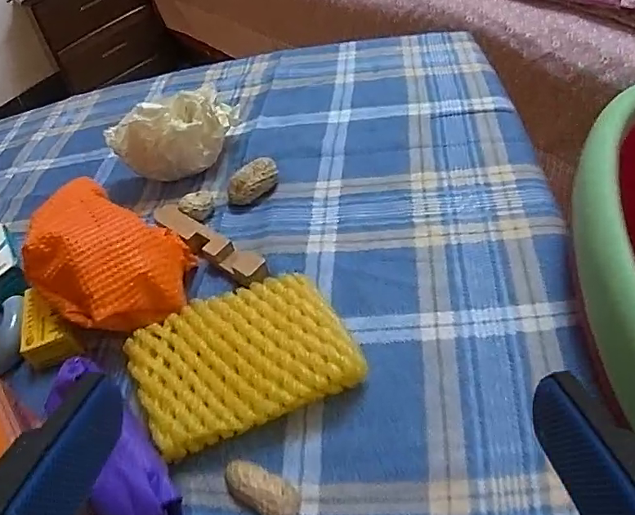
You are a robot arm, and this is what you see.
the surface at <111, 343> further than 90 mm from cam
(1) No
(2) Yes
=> (2)
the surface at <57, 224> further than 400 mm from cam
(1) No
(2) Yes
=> (1)
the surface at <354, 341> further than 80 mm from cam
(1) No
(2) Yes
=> (2)
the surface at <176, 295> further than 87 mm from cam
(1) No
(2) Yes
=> (2)
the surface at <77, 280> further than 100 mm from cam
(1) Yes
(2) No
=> (1)
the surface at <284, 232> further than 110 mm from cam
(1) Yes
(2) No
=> (1)
